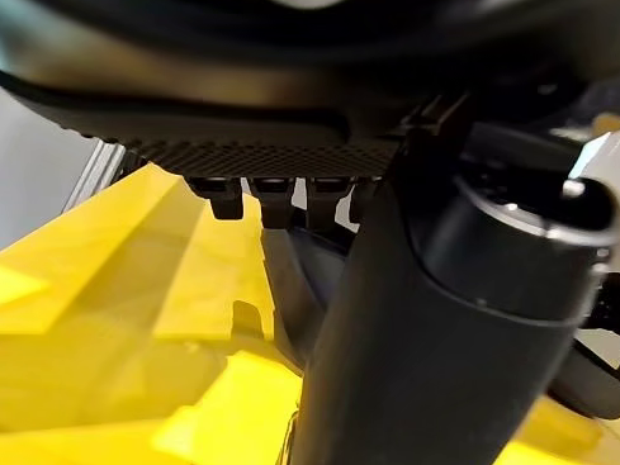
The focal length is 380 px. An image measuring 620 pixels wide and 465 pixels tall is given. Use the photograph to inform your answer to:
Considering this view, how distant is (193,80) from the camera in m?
0.054

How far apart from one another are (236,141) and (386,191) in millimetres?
27

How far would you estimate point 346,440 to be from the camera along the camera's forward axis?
0.072 meters

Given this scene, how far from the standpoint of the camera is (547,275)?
5.3 centimetres

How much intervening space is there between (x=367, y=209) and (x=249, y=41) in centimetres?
3.1

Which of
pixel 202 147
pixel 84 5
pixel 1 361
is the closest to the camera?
pixel 84 5

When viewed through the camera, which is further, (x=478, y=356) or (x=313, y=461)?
(x=313, y=461)

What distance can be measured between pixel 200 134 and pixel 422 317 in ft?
0.153

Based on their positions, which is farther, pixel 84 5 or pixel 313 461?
pixel 313 461

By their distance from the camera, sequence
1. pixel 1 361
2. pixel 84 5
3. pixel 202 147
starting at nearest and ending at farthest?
1. pixel 84 5
2. pixel 202 147
3. pixel 1 361

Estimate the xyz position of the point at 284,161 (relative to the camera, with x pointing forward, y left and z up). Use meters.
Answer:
(0.079, 0.005, 0.014)

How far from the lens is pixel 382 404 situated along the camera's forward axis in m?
0.067

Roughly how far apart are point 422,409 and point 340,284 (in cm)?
2.6

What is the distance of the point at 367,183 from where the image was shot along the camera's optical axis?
13.4 cm

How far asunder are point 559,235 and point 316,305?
15.0 cm

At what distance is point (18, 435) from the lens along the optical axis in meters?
0.121

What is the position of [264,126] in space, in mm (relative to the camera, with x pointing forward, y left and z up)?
(61, 7, 17)

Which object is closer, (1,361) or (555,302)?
(555,302)

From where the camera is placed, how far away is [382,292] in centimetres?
6.3

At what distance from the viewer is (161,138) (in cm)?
6.7

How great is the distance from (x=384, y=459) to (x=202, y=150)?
0.223ft

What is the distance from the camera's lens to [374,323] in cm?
6.5

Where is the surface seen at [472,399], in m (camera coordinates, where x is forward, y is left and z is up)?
(0.062, -0.026, -0.027)
